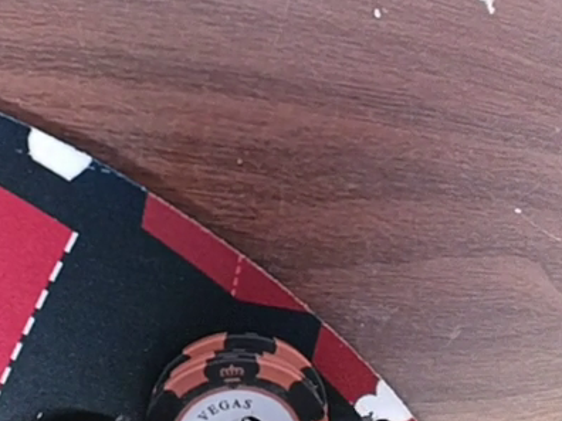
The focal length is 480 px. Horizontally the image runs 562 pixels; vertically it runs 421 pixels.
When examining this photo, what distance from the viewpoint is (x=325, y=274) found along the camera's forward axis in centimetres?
10.8

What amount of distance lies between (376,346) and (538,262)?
0.163 ft

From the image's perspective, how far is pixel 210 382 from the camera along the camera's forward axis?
0.09 m

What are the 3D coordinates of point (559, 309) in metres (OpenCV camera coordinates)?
(0.079, 0.028, 0.119)

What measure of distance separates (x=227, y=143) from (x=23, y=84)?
4.9cm

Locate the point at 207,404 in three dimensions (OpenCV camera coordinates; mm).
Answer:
(-14, 40, 92)

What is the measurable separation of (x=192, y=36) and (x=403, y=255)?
69mm

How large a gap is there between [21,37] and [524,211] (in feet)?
0.43

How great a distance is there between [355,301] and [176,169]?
0.05 m

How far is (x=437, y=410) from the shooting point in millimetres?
115

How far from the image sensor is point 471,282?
114 mm

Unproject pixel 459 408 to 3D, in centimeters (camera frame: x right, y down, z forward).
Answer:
(4.8, 5.3, 11.6)

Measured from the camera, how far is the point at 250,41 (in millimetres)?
102

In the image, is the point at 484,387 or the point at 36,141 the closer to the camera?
the point at 36,141

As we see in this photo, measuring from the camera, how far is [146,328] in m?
0.10

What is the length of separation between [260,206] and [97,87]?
44mm

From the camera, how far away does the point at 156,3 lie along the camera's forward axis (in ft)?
0.32

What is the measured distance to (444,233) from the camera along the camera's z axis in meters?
0.11

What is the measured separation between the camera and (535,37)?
0.370 ft

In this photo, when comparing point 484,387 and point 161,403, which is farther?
point 484,387
